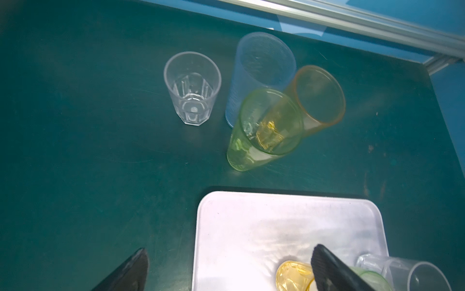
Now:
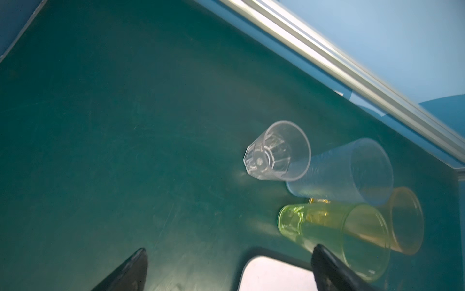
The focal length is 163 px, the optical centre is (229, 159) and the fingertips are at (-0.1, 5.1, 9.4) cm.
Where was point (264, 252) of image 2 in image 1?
[217, 188]
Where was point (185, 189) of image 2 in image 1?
[123, 153]
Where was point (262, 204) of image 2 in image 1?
[207, 147]
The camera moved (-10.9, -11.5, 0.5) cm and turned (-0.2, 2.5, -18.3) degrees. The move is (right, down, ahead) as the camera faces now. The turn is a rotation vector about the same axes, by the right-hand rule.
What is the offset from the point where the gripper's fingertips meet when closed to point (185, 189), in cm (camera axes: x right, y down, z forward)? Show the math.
In image 1: (123, 153)
Lens distortion: small
Corrected for the turn = (123, 153) rotated by (0.2, -2.5, 18.3) degrees = (120, 117)
Disparity in y = 117 − 189 = -72 px
Pixels from centre = 117 − 159 = -42 px
Depth = (focal length × move down − pixels from centre × move ahead) ÷ disparity = (163 × (-11.5) − (-42) × 0.5) ÷ (-72) = (-1874.5 − (-21)) ÷ (-72) = -1853.5 ÷ (-72) = 25.7 cm
Right of the camera ≈ -6.9 cm
Down from the camera ≈ 4.4 cm
From the fingertips = (right, down, depth) − fingertips = (-6.9, 4.4, 25.7) − (-0.1, 5.1, 9.4) = (-6.8, -0.7, 16.3) cm
Would the fingertips close on that exact spot? no
